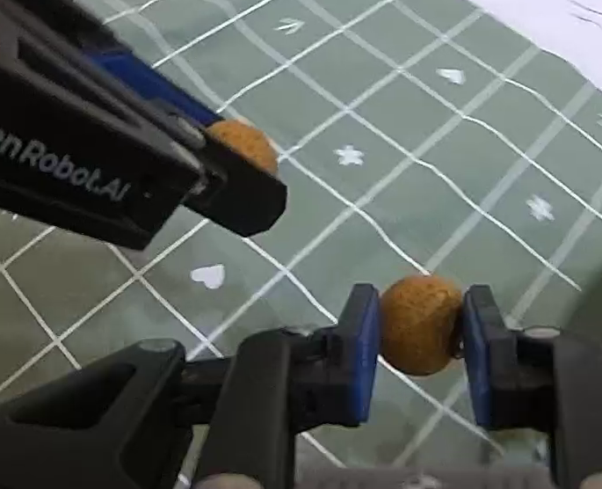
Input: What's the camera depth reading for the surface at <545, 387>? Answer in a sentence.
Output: The distance between the lens and the surface at <545, 387> is 0.094 m.
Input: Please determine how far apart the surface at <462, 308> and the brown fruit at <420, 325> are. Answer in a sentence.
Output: The distance separating the surface at <462, 308> and the brown fruit at <420, 325> is roughly 0.011 m.
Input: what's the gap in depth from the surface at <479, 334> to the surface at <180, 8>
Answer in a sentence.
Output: Taking the surface at <479, 334> as the reference, the surface at <180, 8> is farther away by 0.271 m.
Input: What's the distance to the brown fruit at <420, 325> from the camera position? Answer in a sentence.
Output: The camera sees the brown fruit at <420, 325> at a depth of 0.148 m.
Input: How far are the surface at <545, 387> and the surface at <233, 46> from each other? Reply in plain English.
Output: Straight-line distance, the surface at <545, 387> to the surface at <233, 46>: 0.325 m.
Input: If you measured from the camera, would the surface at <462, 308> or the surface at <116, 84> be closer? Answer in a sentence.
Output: In this photo, of the surface at <462, 308> and the surface at <116, 84>, the one closer to the camera is the surface at <116, 84>.
